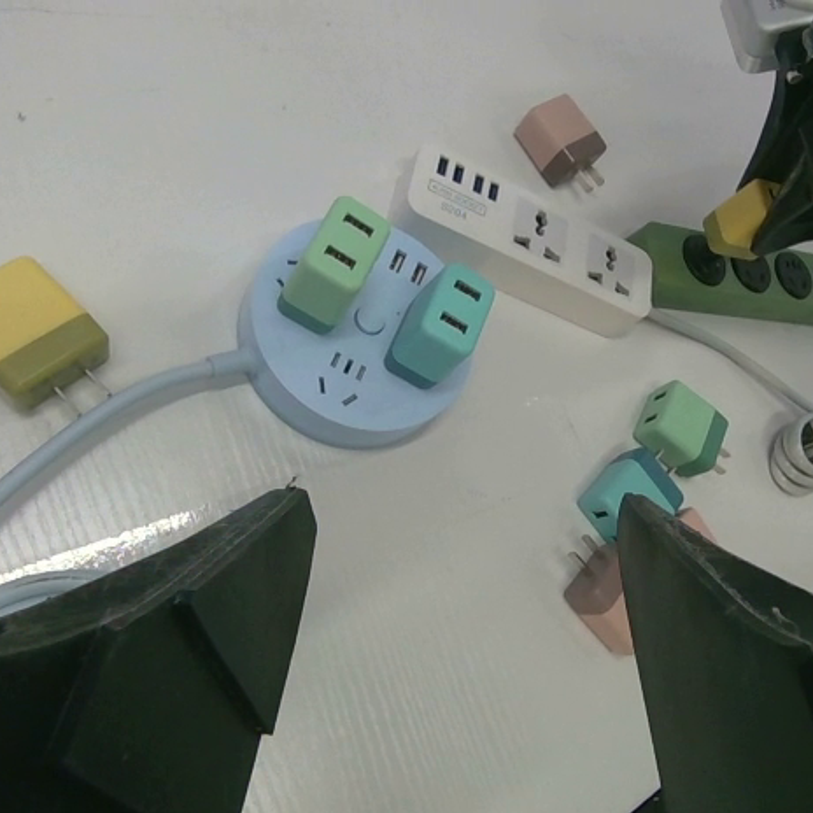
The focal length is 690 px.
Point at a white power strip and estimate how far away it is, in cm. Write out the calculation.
Position in the image: (542, 254)
Endpoints: (505, 292), (549, 199)
Size in the image = sqrt((549 - 505)^2 + (292 - 199)^2) = 103 px
True size: about 5.9 cm
Depth = focal length * true size / size in the image = 690 * 5.9 / 103 = 39.5 cm
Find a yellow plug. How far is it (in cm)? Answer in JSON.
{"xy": [20, 328], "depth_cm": 24.7}
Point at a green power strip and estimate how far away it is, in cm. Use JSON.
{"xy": [796, 288], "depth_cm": 48.4}
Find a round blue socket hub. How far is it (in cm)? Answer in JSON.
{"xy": [328, 386], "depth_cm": 29.8}
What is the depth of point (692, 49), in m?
0.559
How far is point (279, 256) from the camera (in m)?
0.303
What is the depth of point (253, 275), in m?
0.324
